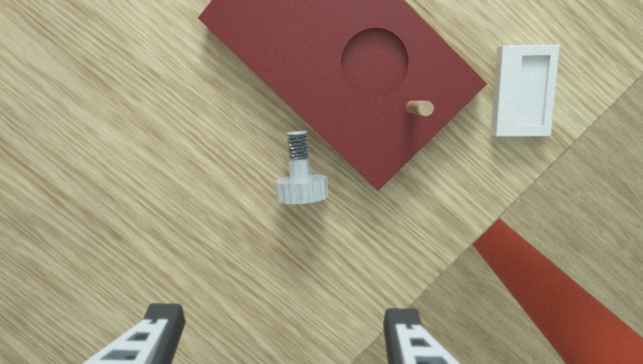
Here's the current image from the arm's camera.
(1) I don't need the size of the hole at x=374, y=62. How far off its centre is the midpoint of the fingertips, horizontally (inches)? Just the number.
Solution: 3.6
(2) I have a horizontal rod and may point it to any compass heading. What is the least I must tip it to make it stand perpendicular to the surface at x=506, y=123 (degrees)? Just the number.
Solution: 90
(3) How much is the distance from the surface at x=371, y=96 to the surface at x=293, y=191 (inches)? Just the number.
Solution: 3.4
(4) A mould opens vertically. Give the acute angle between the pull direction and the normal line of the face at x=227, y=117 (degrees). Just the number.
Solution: 0
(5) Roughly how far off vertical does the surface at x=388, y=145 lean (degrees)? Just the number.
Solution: 90
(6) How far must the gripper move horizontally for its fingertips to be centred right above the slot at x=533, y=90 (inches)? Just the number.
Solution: 6.1
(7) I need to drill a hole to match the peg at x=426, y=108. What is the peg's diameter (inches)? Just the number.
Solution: 0.3
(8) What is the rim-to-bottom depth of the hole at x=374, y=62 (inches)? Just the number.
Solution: 0.2
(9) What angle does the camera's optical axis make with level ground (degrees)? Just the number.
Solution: 78
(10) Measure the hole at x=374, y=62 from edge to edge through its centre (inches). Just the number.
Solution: 1.8
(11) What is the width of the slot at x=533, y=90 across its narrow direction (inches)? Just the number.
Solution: 0.7
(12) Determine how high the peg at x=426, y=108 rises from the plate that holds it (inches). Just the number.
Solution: 2.4
